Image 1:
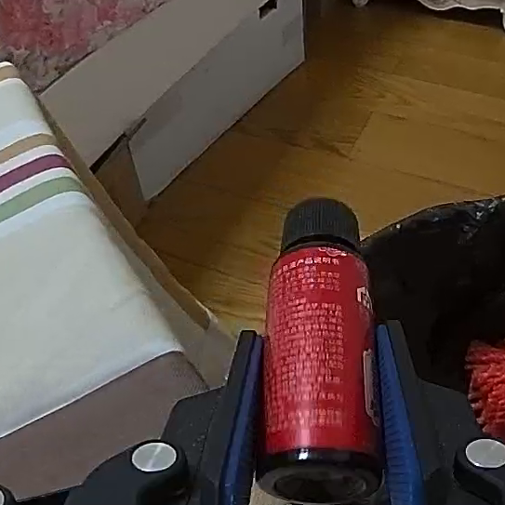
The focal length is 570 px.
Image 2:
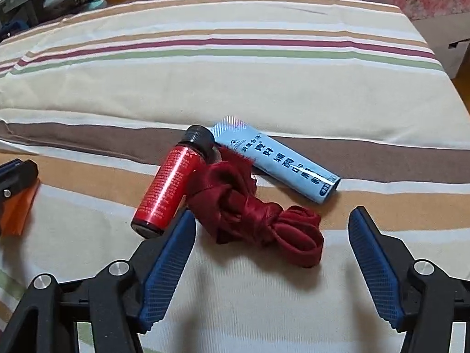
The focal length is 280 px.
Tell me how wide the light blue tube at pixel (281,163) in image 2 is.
0.020 meters.
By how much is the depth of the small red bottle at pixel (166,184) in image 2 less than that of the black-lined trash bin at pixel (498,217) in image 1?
0.180 meters.
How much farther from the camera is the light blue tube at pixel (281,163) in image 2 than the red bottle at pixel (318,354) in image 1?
0.051 meters.
